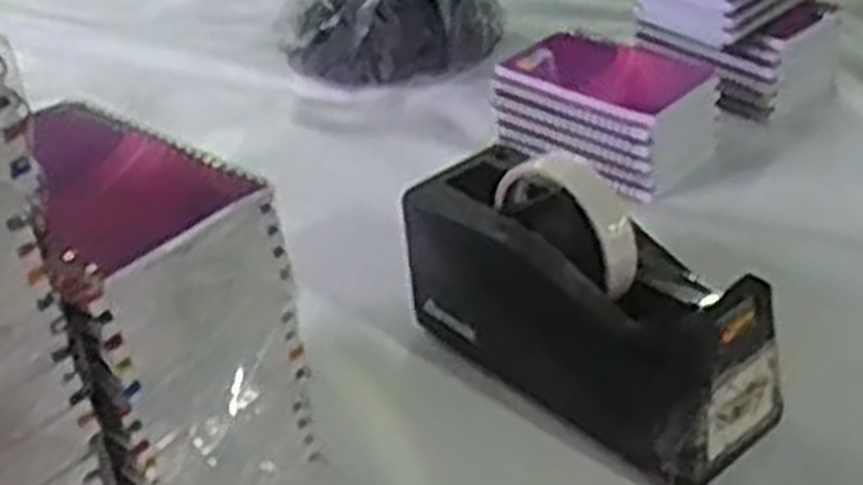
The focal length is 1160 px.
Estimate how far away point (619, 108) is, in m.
0.778
